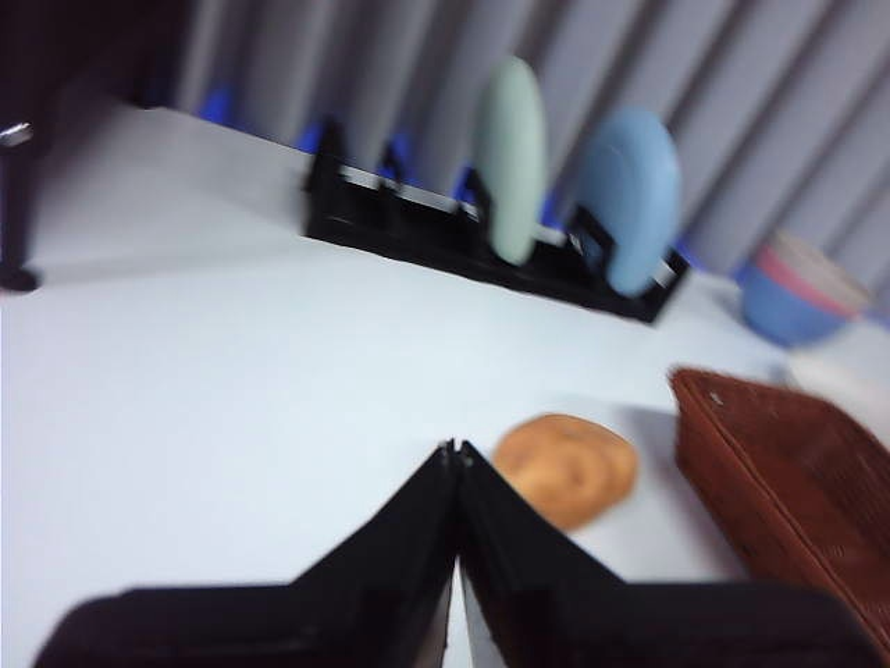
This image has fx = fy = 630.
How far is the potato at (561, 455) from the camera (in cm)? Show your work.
Real size ≈ 6.6 cm
Endpoints: (527, 421), (614, 507)
Apparent size = √((614 − 527)² + (507 − 421)²) = 122 px
Depth = focal length × real size ÷ apparent size = 630 × 6.6 ÷ 122 = 34.1 cm
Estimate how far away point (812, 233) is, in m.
1.018
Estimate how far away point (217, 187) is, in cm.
58.2
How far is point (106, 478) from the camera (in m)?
0.293
